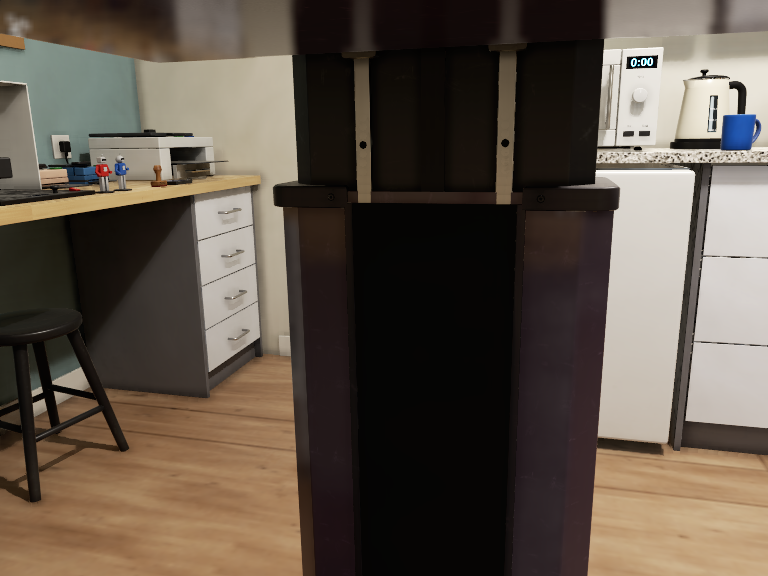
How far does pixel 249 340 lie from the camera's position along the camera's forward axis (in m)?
2.63

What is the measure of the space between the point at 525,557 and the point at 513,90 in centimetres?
34.6

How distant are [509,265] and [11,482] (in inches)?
73.07

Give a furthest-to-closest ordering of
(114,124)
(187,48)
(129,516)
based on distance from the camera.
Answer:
(114,124) > (129,516) > (187,48)

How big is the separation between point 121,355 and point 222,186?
76.3 cm

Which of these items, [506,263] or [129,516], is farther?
[129,516]

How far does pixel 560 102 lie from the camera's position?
399mm

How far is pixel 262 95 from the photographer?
8.285ft

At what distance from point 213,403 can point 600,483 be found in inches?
53.54

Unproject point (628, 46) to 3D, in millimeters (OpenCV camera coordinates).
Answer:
(854, -843, 2152)

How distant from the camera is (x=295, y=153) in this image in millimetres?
2547

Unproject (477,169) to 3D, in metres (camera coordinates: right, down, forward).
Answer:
(0.064, -0.081, 0.421)

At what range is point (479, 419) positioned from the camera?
0.46 metres

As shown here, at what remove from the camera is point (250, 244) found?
2.60 m

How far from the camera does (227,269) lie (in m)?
2.42

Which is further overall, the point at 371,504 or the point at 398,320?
the point at 371,504

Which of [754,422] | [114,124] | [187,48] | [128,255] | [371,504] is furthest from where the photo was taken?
[114,124]

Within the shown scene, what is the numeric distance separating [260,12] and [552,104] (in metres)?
0.20

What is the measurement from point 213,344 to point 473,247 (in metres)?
2.05

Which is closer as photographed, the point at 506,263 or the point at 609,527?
the point at 506,263

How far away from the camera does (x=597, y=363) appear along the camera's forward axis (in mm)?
445

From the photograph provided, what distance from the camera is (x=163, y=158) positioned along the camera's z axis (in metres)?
2.23

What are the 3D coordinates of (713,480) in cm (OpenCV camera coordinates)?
(92.0, 53.7, 172.1)
